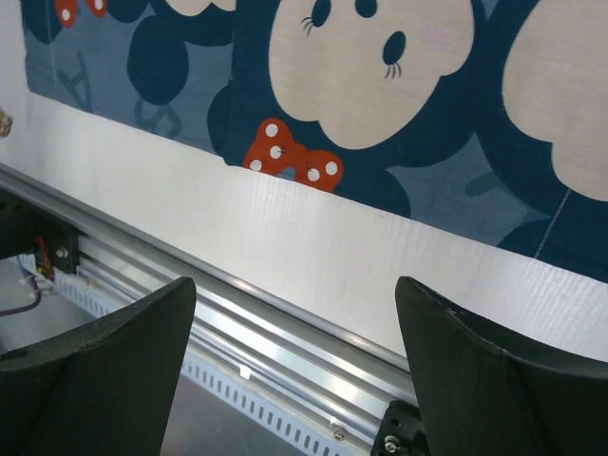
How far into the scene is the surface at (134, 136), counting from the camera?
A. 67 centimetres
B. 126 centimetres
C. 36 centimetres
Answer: C.
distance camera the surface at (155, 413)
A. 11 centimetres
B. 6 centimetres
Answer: A.
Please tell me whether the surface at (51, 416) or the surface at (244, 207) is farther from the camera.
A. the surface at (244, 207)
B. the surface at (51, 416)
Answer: A.
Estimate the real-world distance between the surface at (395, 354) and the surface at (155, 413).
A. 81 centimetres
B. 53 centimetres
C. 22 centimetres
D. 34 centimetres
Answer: C.
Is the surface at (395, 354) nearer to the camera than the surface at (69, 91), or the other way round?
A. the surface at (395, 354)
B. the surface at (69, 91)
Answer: A.
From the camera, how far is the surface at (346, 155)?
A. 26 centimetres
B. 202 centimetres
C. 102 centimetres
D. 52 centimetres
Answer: A.
